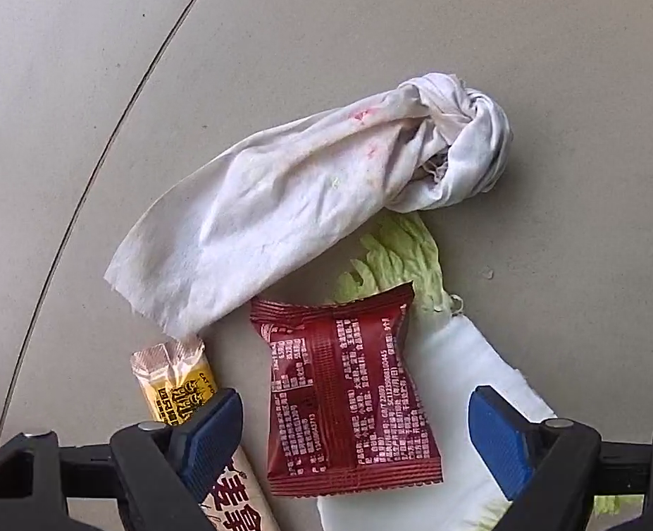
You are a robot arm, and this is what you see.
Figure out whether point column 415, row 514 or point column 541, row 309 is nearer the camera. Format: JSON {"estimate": "point column 415, row 514"}
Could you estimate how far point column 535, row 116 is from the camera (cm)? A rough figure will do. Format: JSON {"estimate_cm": 19}
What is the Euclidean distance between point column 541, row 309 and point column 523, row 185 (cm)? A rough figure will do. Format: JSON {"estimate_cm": 5}
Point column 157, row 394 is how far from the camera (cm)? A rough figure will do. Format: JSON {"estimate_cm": 18}
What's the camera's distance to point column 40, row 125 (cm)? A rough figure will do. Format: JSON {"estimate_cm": 18}
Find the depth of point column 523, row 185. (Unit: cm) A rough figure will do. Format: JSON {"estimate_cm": 19}
